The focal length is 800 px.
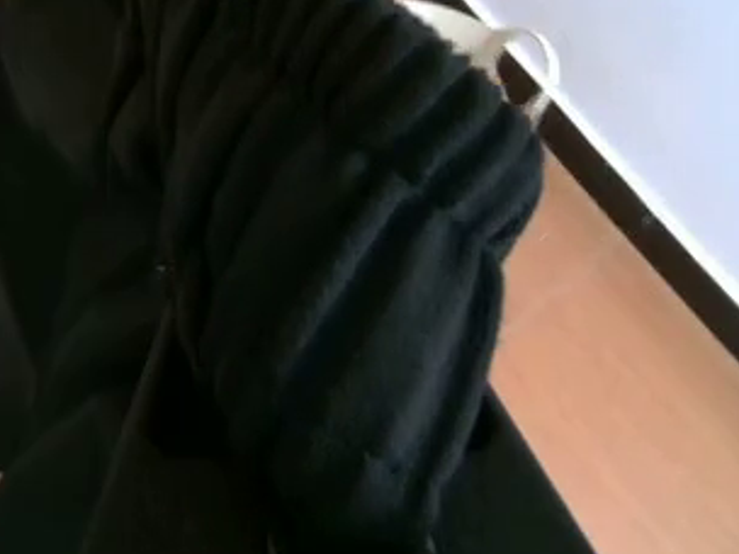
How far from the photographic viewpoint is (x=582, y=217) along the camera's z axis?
168.6 cm

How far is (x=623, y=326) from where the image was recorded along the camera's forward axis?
1.605 meters

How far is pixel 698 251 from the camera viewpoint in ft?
5.066

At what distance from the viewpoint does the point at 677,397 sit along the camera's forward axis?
5.170 feet

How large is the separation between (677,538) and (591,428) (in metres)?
0.221

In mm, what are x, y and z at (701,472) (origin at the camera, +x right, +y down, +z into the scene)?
(580, 349, 1524)

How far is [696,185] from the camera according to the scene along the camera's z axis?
4.860 feet

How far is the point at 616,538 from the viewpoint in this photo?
1.424 metres

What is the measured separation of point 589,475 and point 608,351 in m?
0.245

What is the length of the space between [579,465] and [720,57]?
28.12 inches

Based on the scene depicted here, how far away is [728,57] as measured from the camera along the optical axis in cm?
131.4

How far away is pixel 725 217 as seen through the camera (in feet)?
4.841

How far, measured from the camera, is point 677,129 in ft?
4.735

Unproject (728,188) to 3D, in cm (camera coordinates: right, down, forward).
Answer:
(59.7, -15.3, 144.2)

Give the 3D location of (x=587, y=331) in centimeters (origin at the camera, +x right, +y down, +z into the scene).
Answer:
(40.0, 10.2, 157.6)
